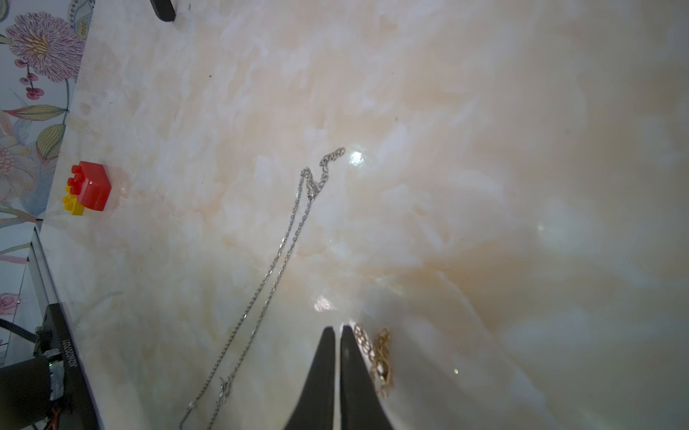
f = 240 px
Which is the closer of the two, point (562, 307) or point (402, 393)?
Pretty sure it's point (562, 307).
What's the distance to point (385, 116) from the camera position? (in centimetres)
Roughly 11 centimetres.
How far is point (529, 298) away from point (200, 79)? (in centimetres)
approx 24 centimetres
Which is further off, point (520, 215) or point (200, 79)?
Point (200, 79) is further away.
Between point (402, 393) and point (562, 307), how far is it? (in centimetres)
Close to 6 centimetres.
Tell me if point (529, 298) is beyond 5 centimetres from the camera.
Yes.
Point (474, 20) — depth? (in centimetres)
Its depth is about 10 centimetres.
